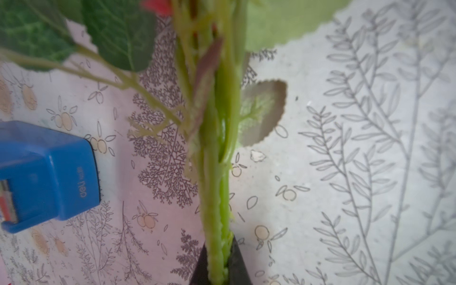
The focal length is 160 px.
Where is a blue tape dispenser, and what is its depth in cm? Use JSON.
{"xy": [49, 188], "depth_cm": 9.9}
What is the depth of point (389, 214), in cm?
6.9
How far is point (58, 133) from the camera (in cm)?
11.9
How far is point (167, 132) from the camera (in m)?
0.092
